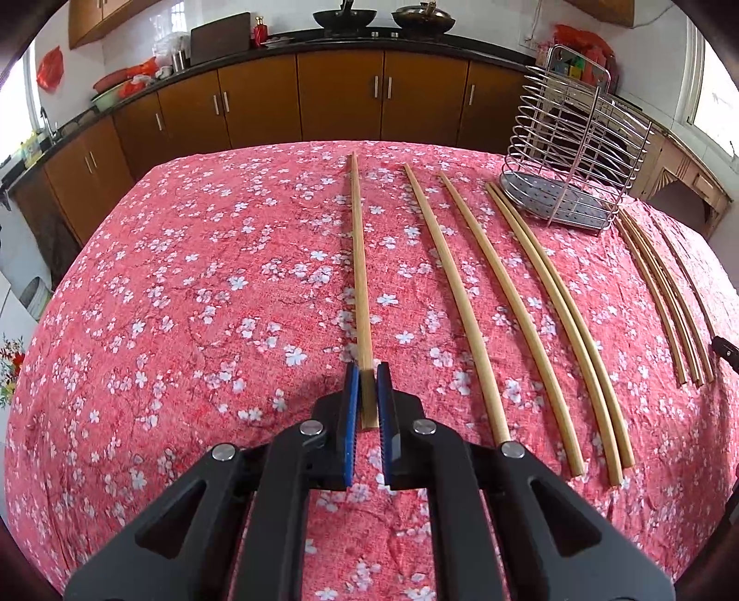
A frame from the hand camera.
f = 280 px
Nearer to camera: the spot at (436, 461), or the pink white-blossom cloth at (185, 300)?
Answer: The spot at (436, 461).
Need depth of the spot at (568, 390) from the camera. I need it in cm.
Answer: 12.3 centimetres.
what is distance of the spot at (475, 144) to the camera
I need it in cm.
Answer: 121.1 centimetres.
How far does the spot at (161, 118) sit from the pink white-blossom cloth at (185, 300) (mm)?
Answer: 1557 millimetres.
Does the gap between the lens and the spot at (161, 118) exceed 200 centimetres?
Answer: No.
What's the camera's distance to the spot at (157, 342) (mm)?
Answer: 133 millimetres.
